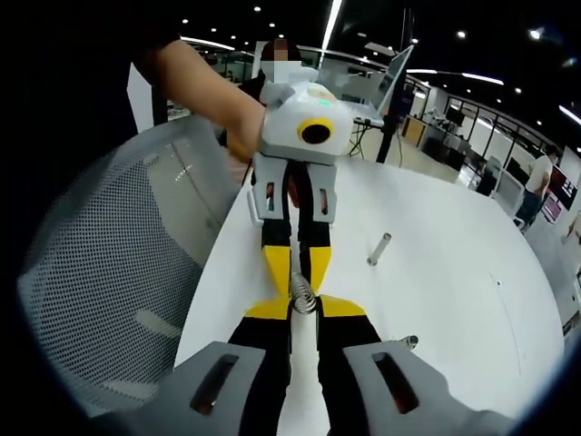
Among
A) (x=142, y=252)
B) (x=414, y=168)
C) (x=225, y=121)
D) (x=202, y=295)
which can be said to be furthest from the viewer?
(x=414, y=168)

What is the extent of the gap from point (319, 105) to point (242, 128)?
119mm

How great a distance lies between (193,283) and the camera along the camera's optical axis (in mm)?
224

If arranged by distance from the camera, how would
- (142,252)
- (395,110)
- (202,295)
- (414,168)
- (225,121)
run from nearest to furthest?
(142,252)
(202,295)
(225,121)
(395,110)
(414,168)

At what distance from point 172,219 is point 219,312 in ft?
0.43

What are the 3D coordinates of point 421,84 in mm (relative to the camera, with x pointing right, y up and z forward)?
(3793, 4001, 3963)

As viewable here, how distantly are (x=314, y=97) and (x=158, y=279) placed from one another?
9.55 inches

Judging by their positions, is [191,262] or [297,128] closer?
[297,128]

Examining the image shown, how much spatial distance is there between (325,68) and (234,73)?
8.527ft

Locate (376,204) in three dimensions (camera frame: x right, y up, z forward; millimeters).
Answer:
(173, 21, 403)

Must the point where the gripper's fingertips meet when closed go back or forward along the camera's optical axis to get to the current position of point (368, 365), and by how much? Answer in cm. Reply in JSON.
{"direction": "back", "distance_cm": 8.1}

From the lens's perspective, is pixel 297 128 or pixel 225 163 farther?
pixel 225 163

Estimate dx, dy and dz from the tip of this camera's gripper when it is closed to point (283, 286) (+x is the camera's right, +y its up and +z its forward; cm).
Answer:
(-1.6, 0.4, 1.9)

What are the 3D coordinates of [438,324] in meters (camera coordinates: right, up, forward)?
(0.201, -0.159, 0.187)

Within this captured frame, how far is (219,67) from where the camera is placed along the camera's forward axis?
12.910 feet

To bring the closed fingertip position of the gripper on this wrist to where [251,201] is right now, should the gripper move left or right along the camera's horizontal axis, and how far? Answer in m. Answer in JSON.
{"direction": "left", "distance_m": 0.043}

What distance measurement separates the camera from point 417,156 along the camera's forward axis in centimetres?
355.6

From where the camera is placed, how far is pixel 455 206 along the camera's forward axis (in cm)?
48.0

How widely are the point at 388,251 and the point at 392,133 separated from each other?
0.52 meters

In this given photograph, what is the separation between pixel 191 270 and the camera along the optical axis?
0.741 feet

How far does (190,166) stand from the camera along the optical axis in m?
0.25

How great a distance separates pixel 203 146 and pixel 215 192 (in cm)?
8.2

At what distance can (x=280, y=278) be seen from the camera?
0.479 ft

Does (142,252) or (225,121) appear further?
(225,121)

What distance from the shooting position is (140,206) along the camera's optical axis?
165 mm

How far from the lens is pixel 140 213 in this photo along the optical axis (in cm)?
16.4

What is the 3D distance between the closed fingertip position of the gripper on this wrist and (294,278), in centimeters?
2.6
